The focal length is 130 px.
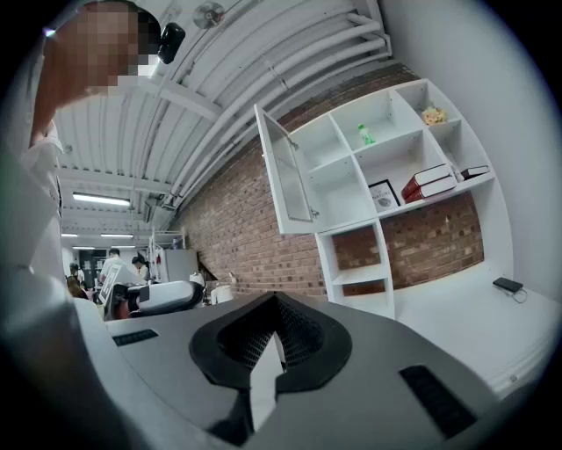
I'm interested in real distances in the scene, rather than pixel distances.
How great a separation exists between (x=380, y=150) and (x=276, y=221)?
89.5 centimetres

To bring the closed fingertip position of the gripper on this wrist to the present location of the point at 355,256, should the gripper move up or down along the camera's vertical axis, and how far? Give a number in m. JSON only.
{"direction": "down", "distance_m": 0.143}

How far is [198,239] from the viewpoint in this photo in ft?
6.733

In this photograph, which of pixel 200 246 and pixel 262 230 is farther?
pixel 200 246

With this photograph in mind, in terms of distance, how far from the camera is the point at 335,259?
0.771 metres

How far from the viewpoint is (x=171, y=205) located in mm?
2276

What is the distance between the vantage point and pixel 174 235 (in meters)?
2.127

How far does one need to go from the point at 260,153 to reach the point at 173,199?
2.172 m

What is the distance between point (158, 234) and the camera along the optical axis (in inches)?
74.58

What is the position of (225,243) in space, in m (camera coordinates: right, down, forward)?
(-0.672, 0.211, 1.576)

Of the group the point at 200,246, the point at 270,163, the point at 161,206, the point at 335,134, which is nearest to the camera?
the point at 270,163

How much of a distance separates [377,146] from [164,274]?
2.587 metres

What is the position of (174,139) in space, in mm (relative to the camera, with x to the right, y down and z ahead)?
(-1436, -1188, 1337)

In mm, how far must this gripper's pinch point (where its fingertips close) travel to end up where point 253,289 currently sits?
1347

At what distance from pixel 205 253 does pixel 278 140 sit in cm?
194.0

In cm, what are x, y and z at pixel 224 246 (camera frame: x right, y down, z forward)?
(-68.9, 25.7, 158.6)

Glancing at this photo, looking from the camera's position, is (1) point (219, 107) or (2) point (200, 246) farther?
(2) point (200, 246)

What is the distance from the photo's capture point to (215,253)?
1702 mm

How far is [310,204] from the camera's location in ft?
2.107

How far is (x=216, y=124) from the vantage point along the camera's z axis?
106.7 centimetres

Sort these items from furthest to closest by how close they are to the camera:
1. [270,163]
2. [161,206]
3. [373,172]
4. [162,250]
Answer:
1. [161,206]
2. [162,250]
3. [373,172]
4. [270,163]

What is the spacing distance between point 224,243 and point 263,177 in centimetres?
94.2

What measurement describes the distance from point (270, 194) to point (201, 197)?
4.974 ft

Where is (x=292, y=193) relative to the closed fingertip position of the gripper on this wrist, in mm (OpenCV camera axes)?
(61, -182, 413)

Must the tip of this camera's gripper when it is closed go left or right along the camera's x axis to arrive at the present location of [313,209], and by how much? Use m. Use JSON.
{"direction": "right", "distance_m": 0.177}

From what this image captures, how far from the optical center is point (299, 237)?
1020 millimetres
